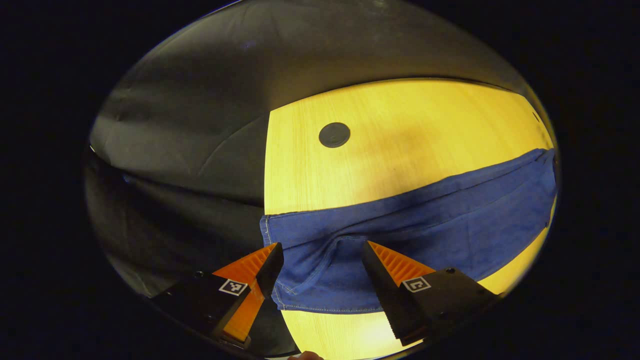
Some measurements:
* **the round dark plug width:** 59 mm.
* **far object the pale wooden table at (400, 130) vs the round dark plug:** The round dark plug.
